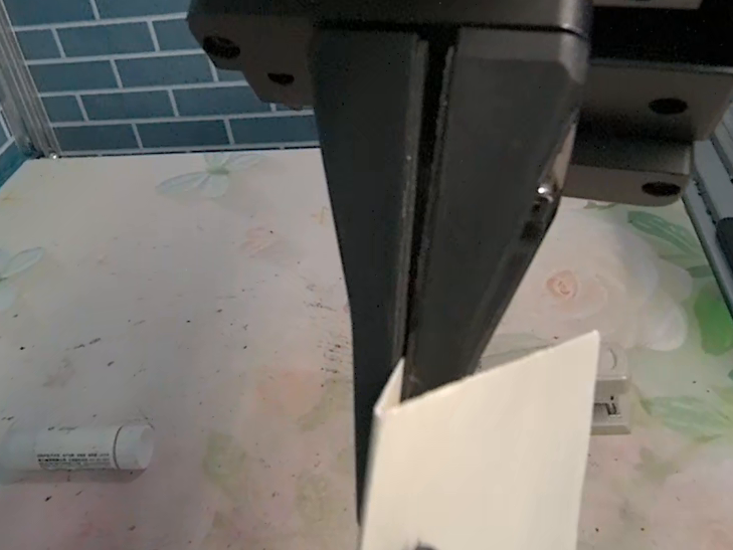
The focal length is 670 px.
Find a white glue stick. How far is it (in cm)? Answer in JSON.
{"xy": [61, 447], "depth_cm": 44.2}
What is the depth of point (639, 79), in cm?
12.9
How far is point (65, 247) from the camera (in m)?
0.661
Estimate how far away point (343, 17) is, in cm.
11.9
